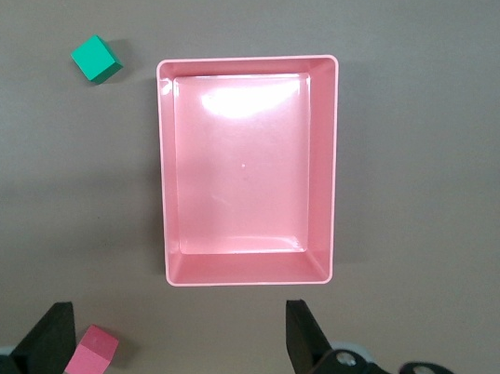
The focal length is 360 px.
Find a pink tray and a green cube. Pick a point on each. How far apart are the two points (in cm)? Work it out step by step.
Pink tray: at (249, 123), depth ≈ 58.7 cm
Green cube: at (97, 61), depth ≈ 53.4 cm
Offset across the image ≈ 24.7 cm
Depth offset = 58.7 - 53.4 = 5.3 cm
Total distance = √(offset across the image² + depth offset²) = √(24.7² + 5.3²) = 25.3 cm
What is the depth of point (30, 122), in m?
0.601
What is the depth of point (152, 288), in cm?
64.2
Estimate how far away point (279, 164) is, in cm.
59.6
